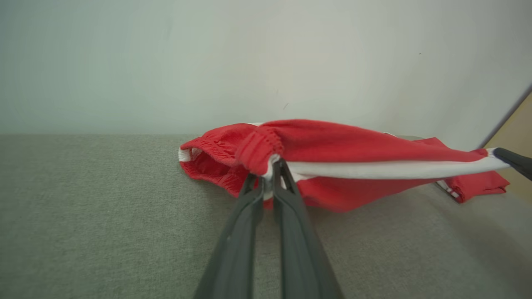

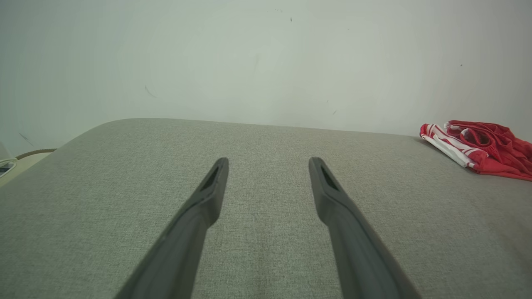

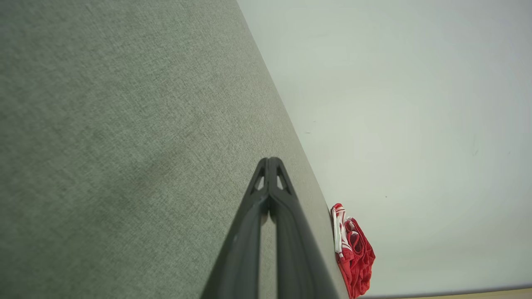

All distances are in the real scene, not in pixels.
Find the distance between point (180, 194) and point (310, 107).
about 0.496 meters

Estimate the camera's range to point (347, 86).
about 0.527 meters

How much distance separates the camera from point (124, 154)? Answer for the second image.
about 0.297 meters

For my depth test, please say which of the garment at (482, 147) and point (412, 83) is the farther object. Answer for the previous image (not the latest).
point (412, 83)

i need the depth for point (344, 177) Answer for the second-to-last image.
about 0.285 meters

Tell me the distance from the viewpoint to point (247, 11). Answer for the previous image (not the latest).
about 0.480 meters

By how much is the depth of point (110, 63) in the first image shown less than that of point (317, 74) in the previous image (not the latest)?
0.241 meters

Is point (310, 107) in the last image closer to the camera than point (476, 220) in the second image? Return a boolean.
false

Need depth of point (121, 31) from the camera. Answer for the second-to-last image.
about 0.479 meters

